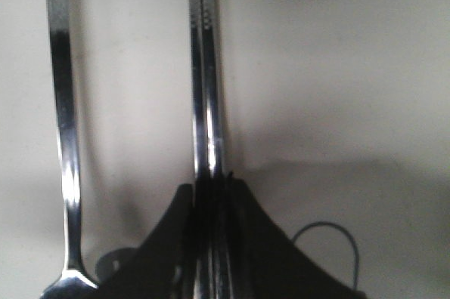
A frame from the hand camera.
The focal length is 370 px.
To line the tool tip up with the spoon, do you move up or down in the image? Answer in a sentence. Shift down, then it points at the spoon.
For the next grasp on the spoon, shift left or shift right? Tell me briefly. Looks like left.
